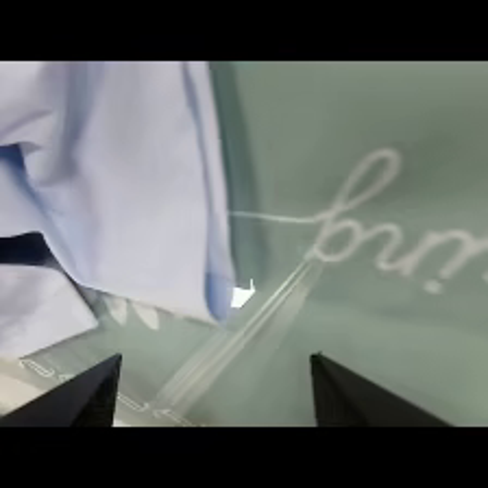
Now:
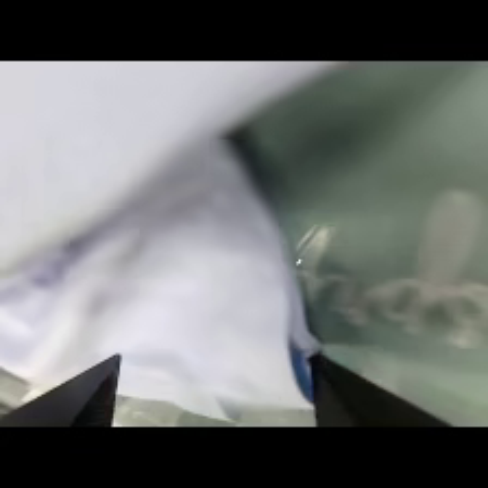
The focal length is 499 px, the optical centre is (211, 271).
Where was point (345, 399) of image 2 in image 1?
on the gripper
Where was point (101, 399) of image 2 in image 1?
on the gripper
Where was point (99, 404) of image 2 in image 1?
on the gripper
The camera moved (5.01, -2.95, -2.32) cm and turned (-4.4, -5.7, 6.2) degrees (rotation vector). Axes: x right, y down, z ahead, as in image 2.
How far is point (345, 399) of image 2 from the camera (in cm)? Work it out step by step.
In image 1: it moves with the camera, so can't triangulate
Depth by eye ≈ 16.0 cm
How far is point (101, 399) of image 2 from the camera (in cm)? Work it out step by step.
In image 1: it moves with the camera, so can't triangulate
Depth by eye ≈ 16.8 cm
